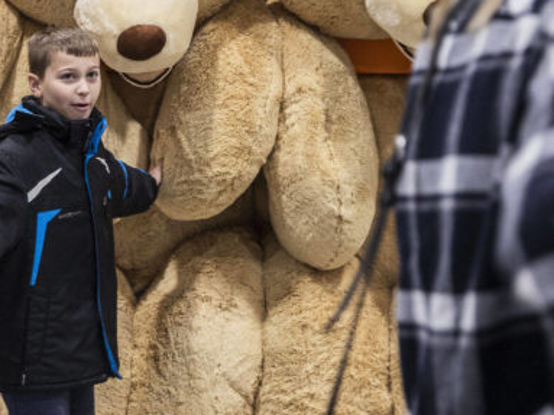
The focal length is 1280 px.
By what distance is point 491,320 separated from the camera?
103cm

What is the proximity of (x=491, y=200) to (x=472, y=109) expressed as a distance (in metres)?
0.07

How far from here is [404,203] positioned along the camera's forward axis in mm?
1095

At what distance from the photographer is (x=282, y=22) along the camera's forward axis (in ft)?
9.75

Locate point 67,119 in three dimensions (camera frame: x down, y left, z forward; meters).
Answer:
(-0.18, 0.43, 2.61)

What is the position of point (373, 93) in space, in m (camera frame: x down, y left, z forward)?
(-0.28, -0.23, 3.08)

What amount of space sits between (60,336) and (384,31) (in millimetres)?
1024

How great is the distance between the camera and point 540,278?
0.92m

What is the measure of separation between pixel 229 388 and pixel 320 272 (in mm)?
347

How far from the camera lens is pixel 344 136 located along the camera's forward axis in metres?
2.91

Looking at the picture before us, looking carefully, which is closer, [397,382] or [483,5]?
[483,5]

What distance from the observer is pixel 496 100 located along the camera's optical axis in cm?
102

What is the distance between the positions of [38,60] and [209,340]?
0.78 meters

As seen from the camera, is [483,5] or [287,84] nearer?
[483,5]

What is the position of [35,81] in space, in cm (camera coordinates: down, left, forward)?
(-26, 50, 263)

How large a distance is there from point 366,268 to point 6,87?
73.5 inches

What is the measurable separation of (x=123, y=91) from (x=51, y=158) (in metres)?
0.47

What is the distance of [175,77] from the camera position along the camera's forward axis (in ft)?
9.51

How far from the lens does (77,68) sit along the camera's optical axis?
8.45 ft

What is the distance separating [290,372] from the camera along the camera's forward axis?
2.98 metres

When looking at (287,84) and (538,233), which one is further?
(287,84)
